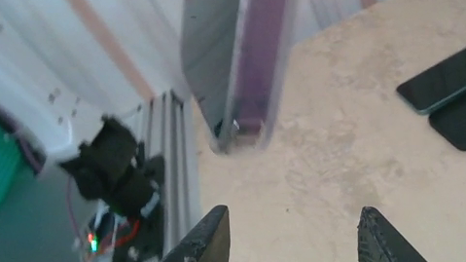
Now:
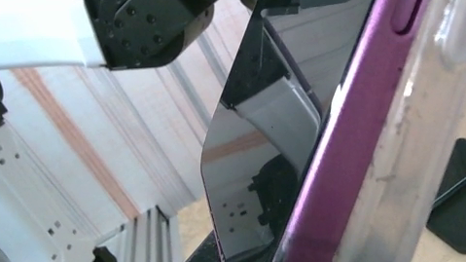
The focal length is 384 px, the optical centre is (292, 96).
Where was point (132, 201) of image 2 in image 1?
[148, 83]
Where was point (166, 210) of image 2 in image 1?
[180, 95]
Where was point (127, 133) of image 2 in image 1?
[141, 17]
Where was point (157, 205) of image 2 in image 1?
[171, 90]
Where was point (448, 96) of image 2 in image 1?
moved
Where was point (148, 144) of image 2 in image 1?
[162, 29]
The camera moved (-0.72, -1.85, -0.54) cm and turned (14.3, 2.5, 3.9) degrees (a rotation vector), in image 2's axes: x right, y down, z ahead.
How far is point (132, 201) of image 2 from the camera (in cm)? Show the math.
Match in image 1: (148, 83)
Lens distortion: small
With the camera's turn undone = (148, 83) rotated by (-14.3, -2.5, -3.9) degrees = (127, 192)
Parallax in y = 192 − 201 = -9 px, too small to triangulate
Depth ≈ 78.5 cm
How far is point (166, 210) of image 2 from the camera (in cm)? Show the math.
Match in image 1: (180, 95)
Lens distortion: small
With the camera's turn undone = (180, 95) rotated by (-14.3, -2.5, -3.9) degrees = (161, 202)
Parallax in y = 202 − 210 = -8 px, too small to triangulate
Depth ≈ 80.9 cm
